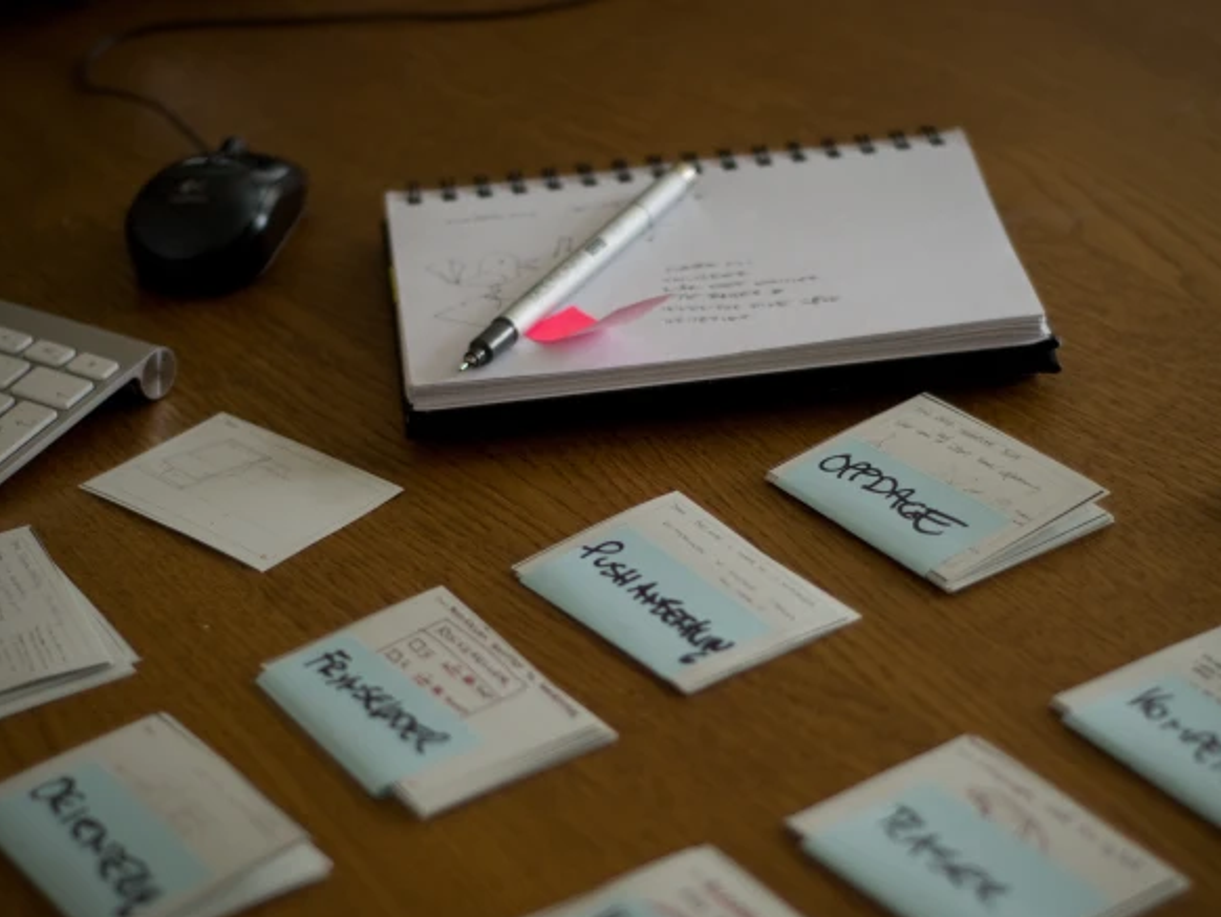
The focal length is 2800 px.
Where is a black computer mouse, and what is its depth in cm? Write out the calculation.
Location: (215, 221)
Endpoints: (133, 263), (305, 173)
Span in pixels = sqrt((305 - 133)^2 + (263 - 173)^2) = 194 px
Actual span: about 6.9 cm
Depth = focal length * actual span / span in pixels = 2800 * 6.9 / 194 = 99.6 cm
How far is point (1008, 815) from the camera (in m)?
0.768
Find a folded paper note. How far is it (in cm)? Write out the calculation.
Location: (987, 859)
Endpoints: (794, 817), (1163, 901)
Span in pixels = sqrt((1163 - 794)^2 + (901 - 817)^2) = 378 px
Actual span: about 10.2 cm
Depth = focal length * actual span / span in pixels = 2800 * 10.2 / 378 = 75.6 cm
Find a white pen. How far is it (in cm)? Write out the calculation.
Location: (580, 265)
Endpoints: (462, 368), (695, 166)
Span in pixels = sqrt((695 - 462)^2 + (368 - 166)^2) = 308 px
Actual span: about 10.4 cm
Depth = focal length * actual span / span in pixels = 2800 * 10.4 / 308 = 94.5 cm
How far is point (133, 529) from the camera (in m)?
0.885
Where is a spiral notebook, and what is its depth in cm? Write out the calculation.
Location: (714, 273)
Endpoints: (393, 292), (1016, 254)
Span in pixels = sqrt((1016 - 393)^2 + (292 - 254)^2) = 624 px
Actual span: about 21.2 cm
Depth = focal length * actual span / span in pixels = 2800 * 21.2 / 624 = 95.1 cm
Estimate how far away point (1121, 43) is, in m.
1.151
